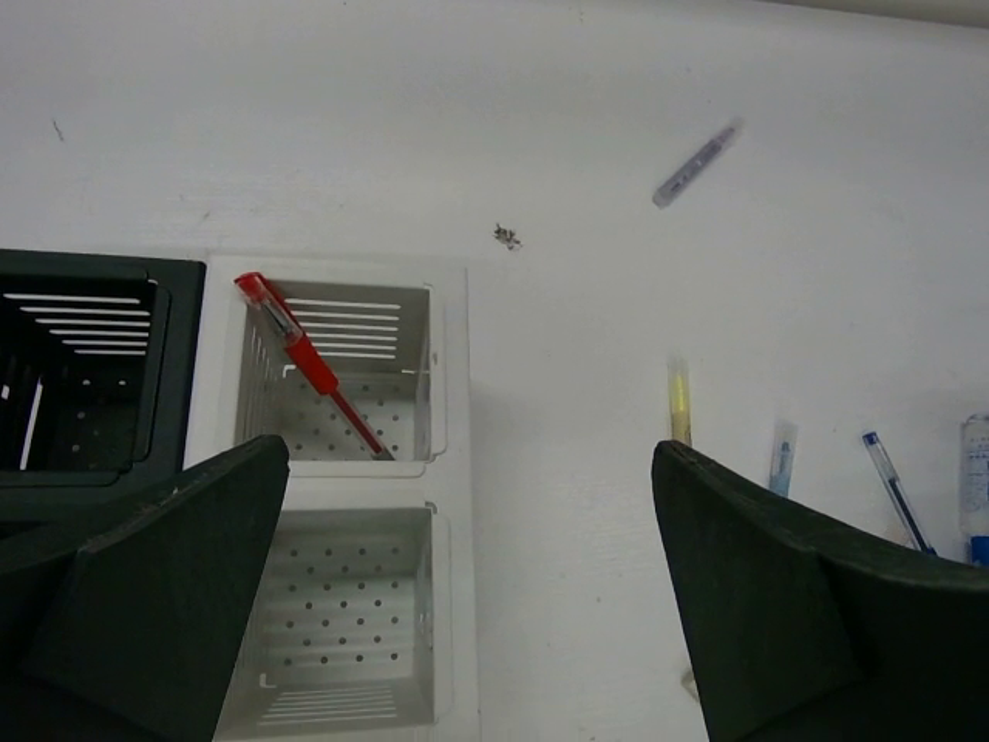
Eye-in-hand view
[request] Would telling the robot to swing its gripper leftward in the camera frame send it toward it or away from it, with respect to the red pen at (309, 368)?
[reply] toward it
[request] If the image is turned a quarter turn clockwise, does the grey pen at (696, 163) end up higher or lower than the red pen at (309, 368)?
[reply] lower
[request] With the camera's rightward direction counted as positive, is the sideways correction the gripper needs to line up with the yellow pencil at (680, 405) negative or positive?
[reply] positive
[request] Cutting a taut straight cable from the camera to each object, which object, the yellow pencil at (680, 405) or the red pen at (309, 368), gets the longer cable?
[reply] the yellow pencil
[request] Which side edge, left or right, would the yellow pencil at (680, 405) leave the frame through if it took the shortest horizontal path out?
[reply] right
